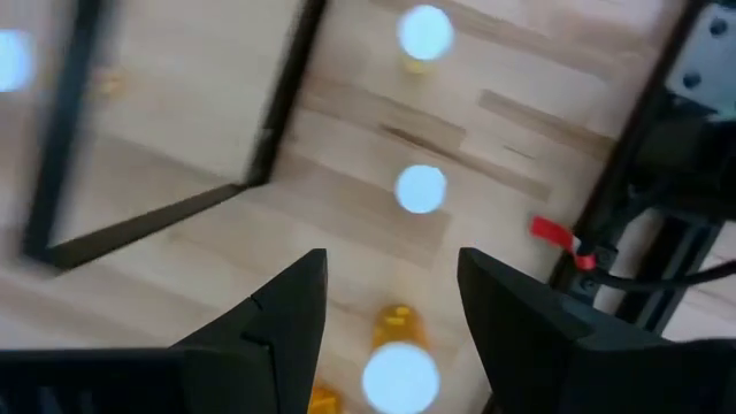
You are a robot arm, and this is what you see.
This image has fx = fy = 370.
**Question:** In the actual world, the orange bottle @ [399, 367] is how far from the point at [268, 125] (cm)? Use a full sentence.
**Answer:** In the real scene, the orange bottle @ [399, 367] and the point at [268, 125] are separated by 16.3 centimeters, point to point.

**Question:** Tell me the distance from the viewpoint to the orange bottle @ [399, 367]. [cm] Use a full sentence.
**Answer:** The range from the camera to the orange bottle @ [399, 367] is 22.0 centimeters.

**Question:** is the point at [529, 284] further away than 4.1 centimeters from cam
**Answer:** Yes

**Question:** How far back from the lens is the point at [143, 163] (cm)? Use a full sentence.
**Answer:** The camera is separated from the point at [143, 163] by 28.2 centimeters.

**Question:** So which is further, the point at [570, 71] or the point at [487, 363]? Use a full sentence.
**Answer:** Given the point at [570, 71] and the point at [487, 363], the farther one from the lens is the point at [570, 71].

